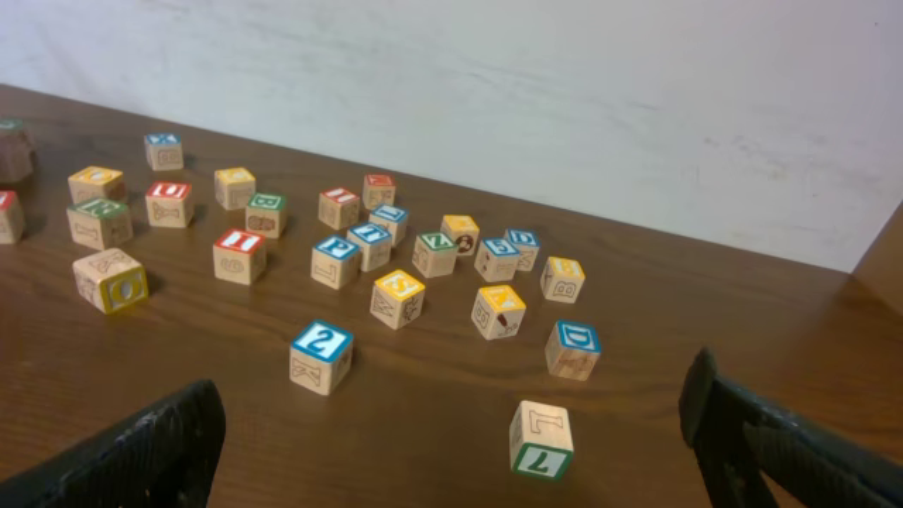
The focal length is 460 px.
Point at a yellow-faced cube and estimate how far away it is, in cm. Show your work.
Location: (400, 291)
Endpoints: (381, 321), (411, 276)
Span in pixels = sqrt((411 - 381)**2 + (321 - 276)**2) = 54 px
Actual span ~ 4.2 cm
Distance from the camera = focal length * actual span / span in pixels = 460 * 4.2 / 54 = 35.8 cm
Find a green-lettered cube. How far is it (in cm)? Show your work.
Location: (541, 443)
Endpoints: (534, 475), (548, 406)
Span in pixels = sqrt((548 - 534)**2 + (475 - 406)**2) = 70 px
Actual span ~ 4.1 cm
Distance from the camera = focal length * actual span / span in pixels = 460 * 4.1 / 70 = 26.9 cm
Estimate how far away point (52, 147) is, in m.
0.49
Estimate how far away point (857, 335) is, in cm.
50.2
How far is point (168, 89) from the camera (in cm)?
58.0
